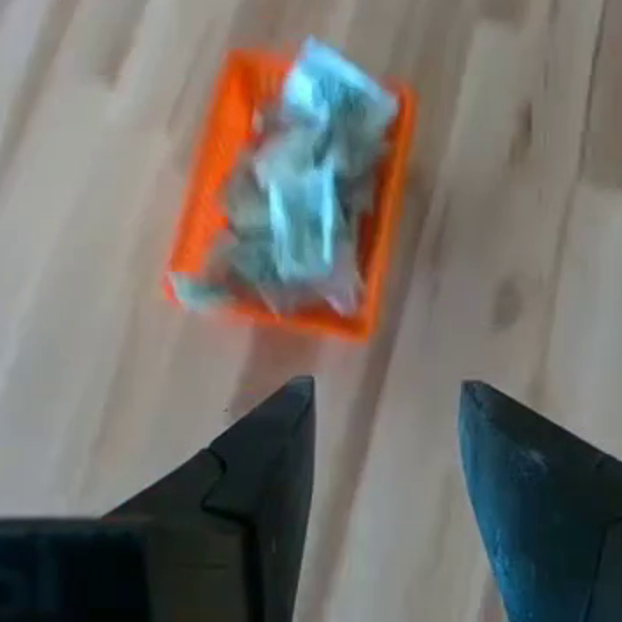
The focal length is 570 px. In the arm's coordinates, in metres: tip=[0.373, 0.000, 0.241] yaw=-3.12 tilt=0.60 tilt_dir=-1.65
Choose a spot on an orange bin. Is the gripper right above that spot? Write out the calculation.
Orange bin: at (247, 86)
Going straight down, the gripper lands at: (334, 441)
Error right in the image ≈ -0.054 m
Error up in the image ≈ 0.198 m
Image right, in the arm's axes = (cos(yaw), sin(yaw)) = (cos(-3.12), sin(-3.12)) = (-1.000, -0.022)
Image up, in the arm's axes = (-sin(yaw), cos(yaw)) = (0.022, -1.000)
Move = error right × image right + error up × image up = -0.054 × (-1.000, -0.022) + 0.198 × (0.022, -1.000) = (0.058, -0.197) m
New position = tip + move = (0.373, 0.000) + (0.058, -0.197) = (0.431, -0.197) m
Distance to move = √(0.058² + (-0.197)²) = 0.205 m
Lined up (within 0.02 m)? 0.205 ≥ 0.02, so no
